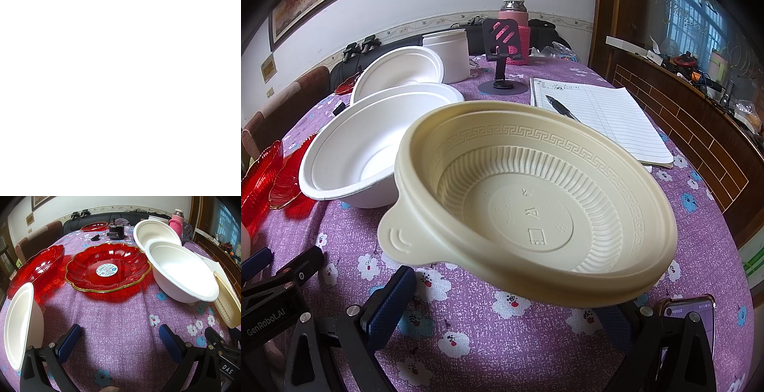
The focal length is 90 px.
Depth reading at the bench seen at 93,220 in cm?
94.5 cm
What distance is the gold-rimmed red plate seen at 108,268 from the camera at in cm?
18.0 cm
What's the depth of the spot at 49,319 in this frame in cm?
11.4 cm
